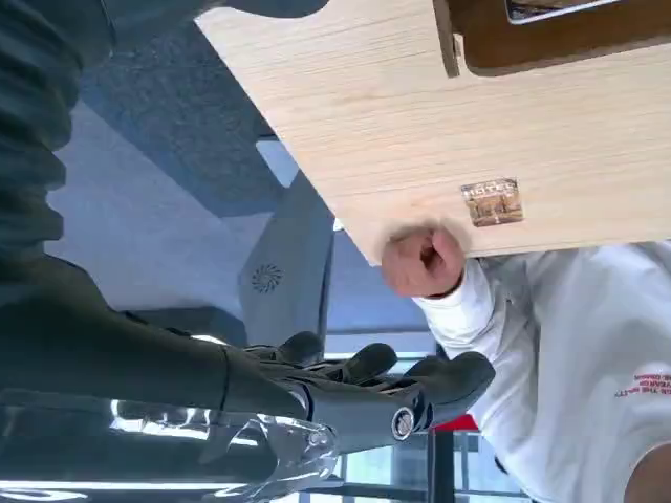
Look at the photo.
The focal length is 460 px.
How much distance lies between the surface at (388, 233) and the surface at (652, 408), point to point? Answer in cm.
Approximately 52.8 cm.
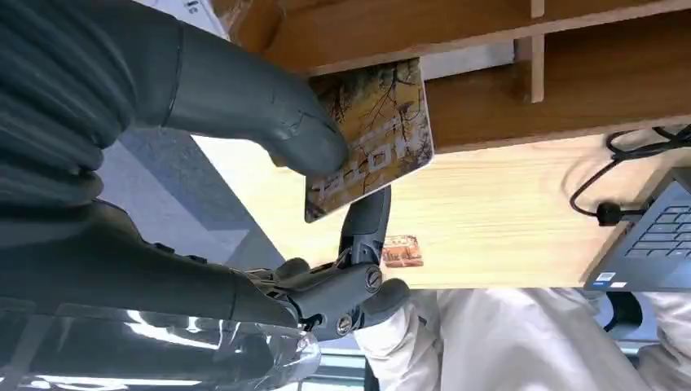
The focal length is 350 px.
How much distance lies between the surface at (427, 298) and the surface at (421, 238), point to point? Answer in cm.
Approximately 45.9 cm.
